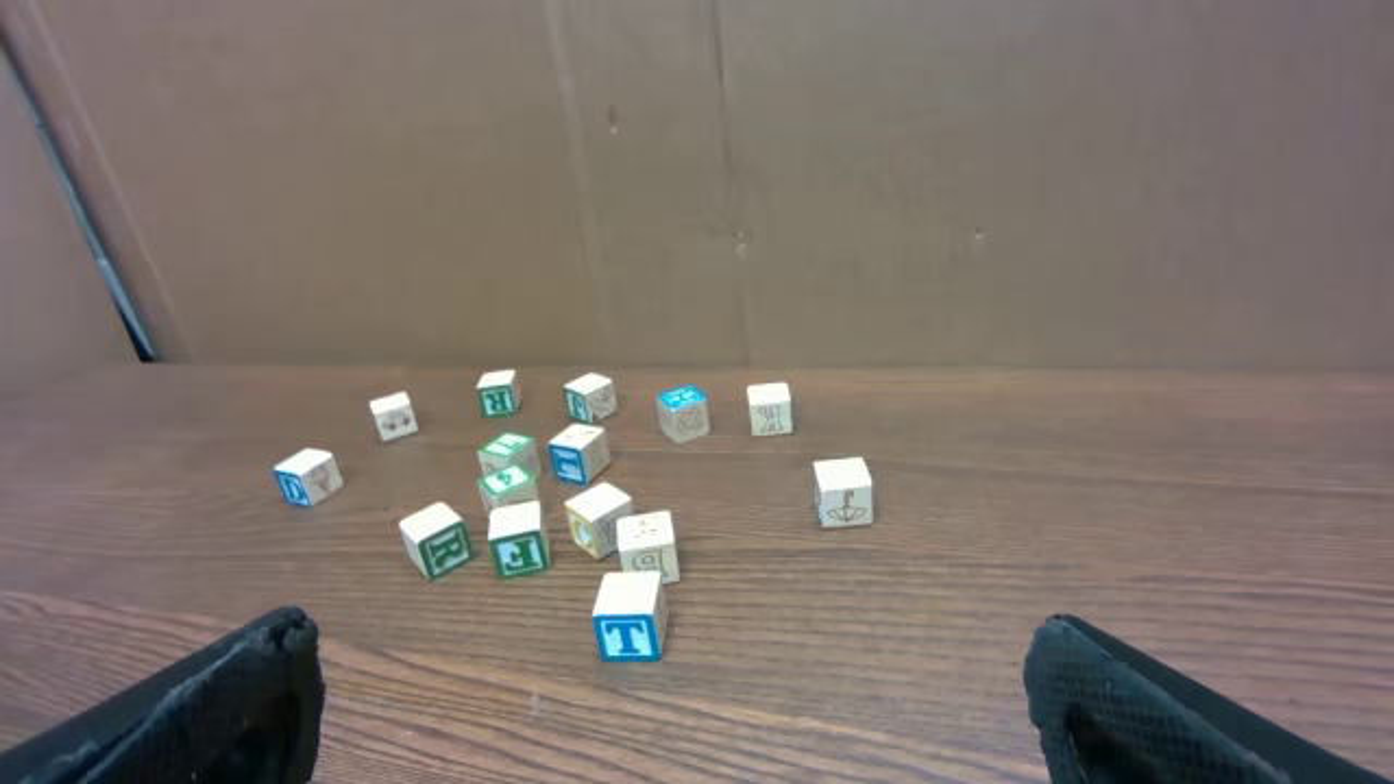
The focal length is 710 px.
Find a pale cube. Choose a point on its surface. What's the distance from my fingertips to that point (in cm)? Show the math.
Where the fingertips would meet: pixel (689, 648), depth ≈ 9.5 cm
Pale cube: pixel (839, 475), depth ≈ 41.1 cm
Forward = object depth - fingertip depth = 41.1 - 9.5 = 31.6 cm
Right of the fingertips ≈ 8.7 cm
Down from the fingertips ≈ 1.5 cm
Distance = √(forward² + right² + down²) = √(31.6² + 8.7² + 1.5²) = 32.8 cm
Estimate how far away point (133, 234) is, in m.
0.846
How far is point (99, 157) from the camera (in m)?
0.810
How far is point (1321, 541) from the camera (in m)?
0.356
